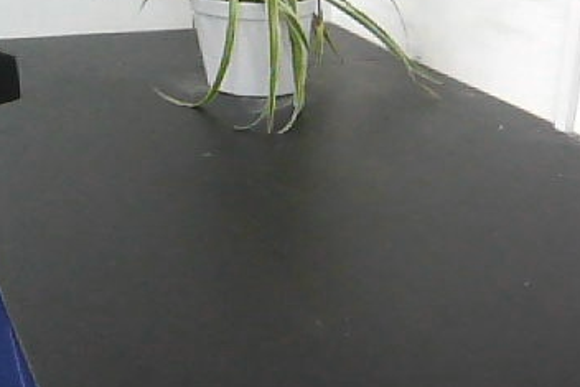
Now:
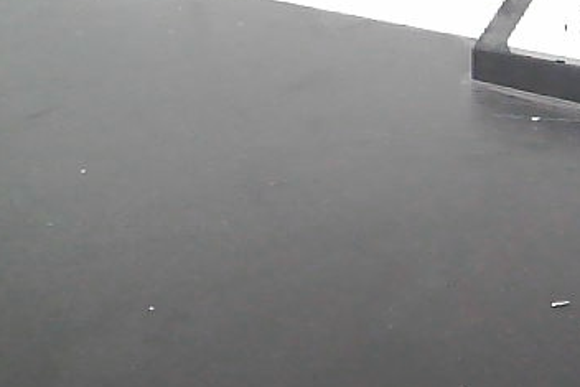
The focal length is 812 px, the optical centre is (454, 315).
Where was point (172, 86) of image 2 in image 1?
[569, 224]
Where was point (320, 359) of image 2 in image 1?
out of view
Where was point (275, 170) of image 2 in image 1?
out of view
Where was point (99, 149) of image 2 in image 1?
[532, 267]
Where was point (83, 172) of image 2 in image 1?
[525, 283]
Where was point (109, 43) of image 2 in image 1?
[519, 177]
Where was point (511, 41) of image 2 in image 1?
out of view
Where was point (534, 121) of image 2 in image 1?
out of view
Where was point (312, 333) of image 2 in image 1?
out of view
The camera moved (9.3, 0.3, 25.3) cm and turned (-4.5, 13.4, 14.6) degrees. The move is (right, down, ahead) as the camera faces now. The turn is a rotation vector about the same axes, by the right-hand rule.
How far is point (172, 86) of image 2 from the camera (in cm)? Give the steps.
Match in image 1: (569, 224)
Lens distortion: small
Without the rotation = (569, 224) rotated by (4.5, -13.4, -14.6) degrees = (345, 157)
Parallax in x = 345 - 172 = 173 px
Pixels from centre = 345 - 454 = -109 px
Depth = (focal length × move right - pixels from centre × move ahead) / parallax = (812 × 9.3 - (-109) × 25.3) / 173 = (7551.6 - (-2757.7)) / 173 = 10309.3 / 173 = 59.6 cm
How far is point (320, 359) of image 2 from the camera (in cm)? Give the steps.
Match in image 1: out of view, so can't triangulate
Depth by eye ≈ 32.1 cm
